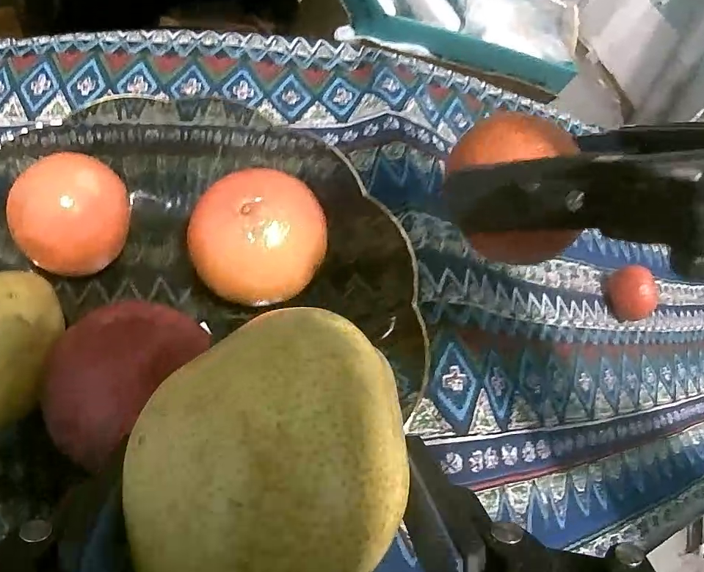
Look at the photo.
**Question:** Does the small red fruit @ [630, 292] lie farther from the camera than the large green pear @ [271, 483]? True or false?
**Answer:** true

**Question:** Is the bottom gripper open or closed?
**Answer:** Partly open, around a yellow-green fruit

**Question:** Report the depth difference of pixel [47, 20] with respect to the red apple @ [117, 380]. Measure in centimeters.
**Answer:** Approximately 39.9 cm.

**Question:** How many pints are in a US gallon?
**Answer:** There are eight pints in a US gallon.

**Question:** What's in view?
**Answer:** Assorted fruit, a scalloped dish, patterned cloth, a teal-edged box, black grippers

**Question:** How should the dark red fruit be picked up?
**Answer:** Grip it gently around its sides so it doesn't bruise or roll away.

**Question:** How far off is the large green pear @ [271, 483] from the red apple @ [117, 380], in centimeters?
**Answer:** ~9.3 cm

